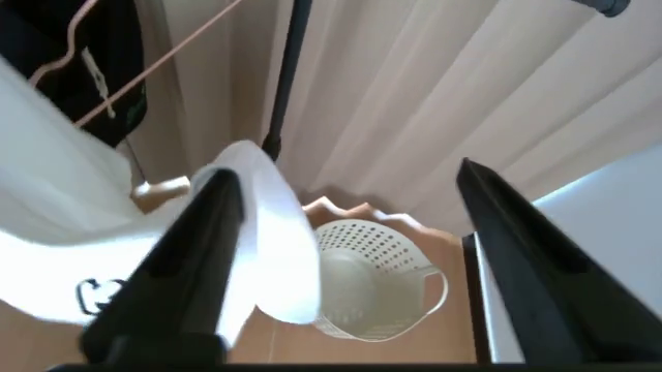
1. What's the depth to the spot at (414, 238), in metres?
1.486 m
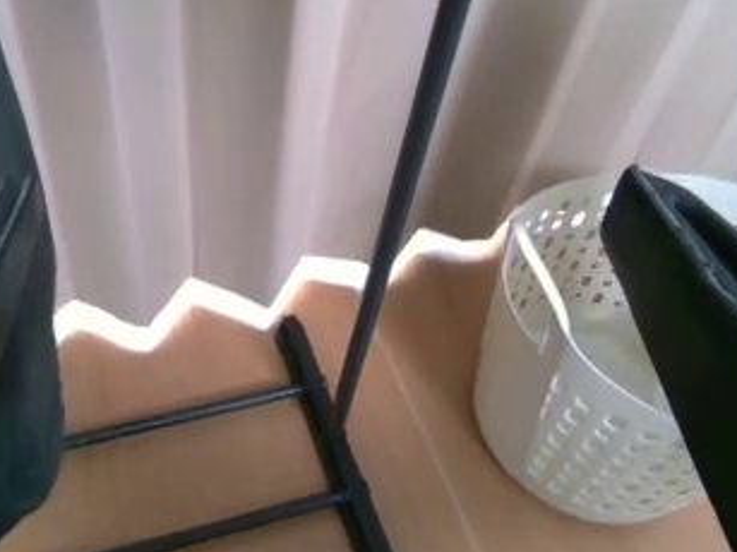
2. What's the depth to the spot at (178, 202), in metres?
1.069 m
